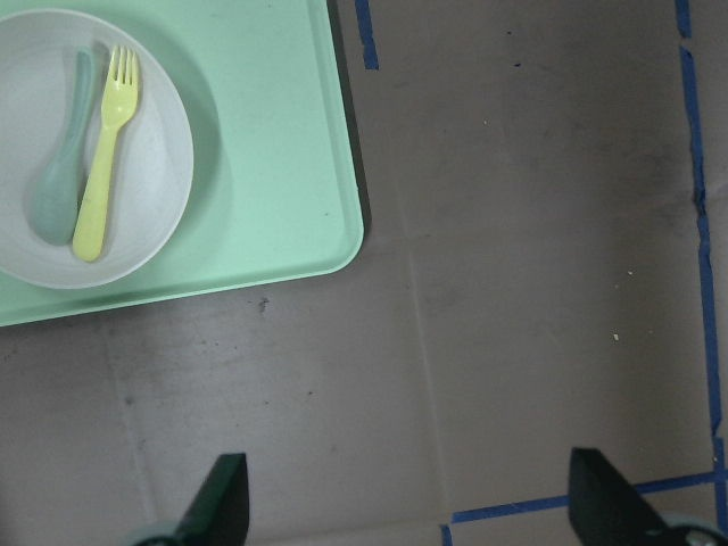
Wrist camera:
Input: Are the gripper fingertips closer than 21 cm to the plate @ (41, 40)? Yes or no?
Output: No
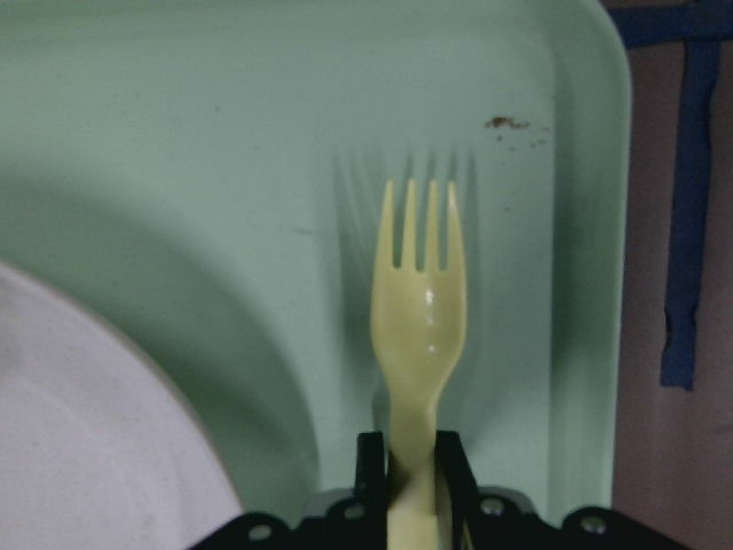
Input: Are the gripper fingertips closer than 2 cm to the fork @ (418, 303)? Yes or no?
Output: No
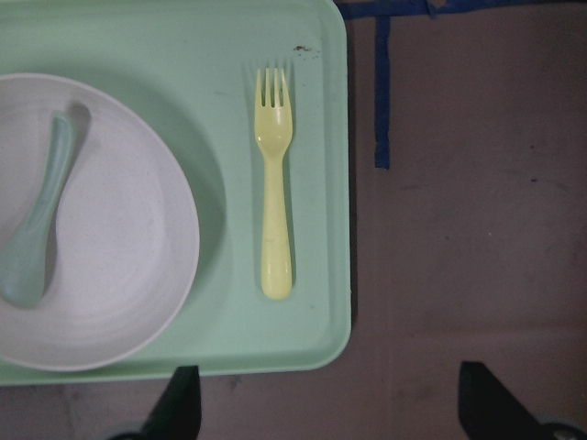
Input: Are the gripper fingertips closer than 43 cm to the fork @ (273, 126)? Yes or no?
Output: Yes
